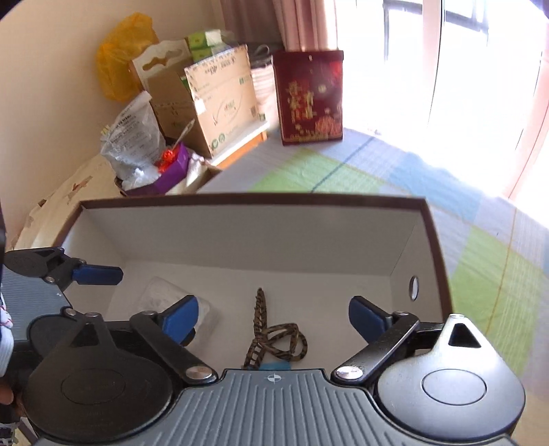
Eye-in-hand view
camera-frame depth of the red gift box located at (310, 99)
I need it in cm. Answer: About 34.3 centimeters from the camera.
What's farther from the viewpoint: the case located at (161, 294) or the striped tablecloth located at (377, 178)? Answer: Looks like the striped tablecloth.
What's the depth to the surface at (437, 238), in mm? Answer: 143 millimeters from the camera.
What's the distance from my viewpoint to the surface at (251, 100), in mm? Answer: I'd say 1111 millimeters.
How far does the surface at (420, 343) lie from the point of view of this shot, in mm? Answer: The depth is 75 millimeters.
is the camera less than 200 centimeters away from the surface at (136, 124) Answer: yes
